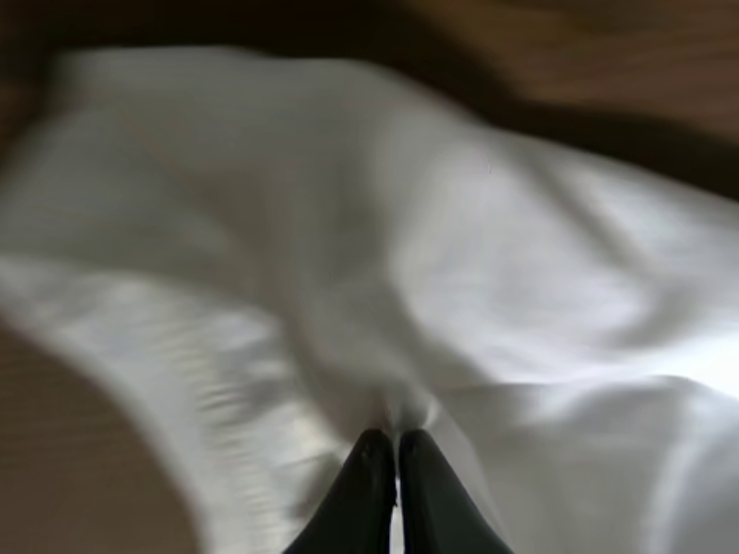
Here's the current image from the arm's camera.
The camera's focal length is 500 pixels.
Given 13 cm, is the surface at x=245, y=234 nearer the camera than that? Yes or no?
Yes.
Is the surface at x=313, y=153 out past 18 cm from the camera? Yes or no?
No.
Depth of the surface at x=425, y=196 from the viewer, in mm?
Roughly 91 mm.
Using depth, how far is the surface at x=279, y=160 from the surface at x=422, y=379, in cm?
Roughly 5.9 cm.
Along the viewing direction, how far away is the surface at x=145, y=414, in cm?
Roughly 11.6 cm.
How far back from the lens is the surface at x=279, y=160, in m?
Roughly 0.087 m.
